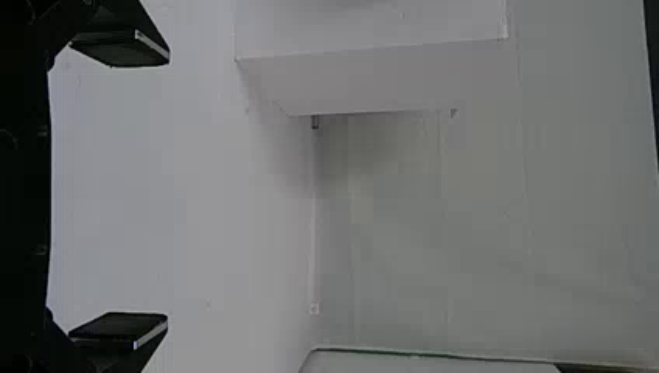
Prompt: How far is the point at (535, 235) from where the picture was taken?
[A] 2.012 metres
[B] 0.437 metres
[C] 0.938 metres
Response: C

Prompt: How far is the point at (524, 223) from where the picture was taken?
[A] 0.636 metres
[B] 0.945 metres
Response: B

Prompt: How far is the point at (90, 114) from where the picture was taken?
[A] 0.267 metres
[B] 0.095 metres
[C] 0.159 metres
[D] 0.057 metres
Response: A

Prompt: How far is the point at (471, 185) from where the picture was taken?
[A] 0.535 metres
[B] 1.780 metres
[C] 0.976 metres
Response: C

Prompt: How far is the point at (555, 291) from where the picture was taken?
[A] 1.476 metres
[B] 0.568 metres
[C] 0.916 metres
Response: C

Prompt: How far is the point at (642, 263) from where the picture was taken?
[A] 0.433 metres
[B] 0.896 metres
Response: B

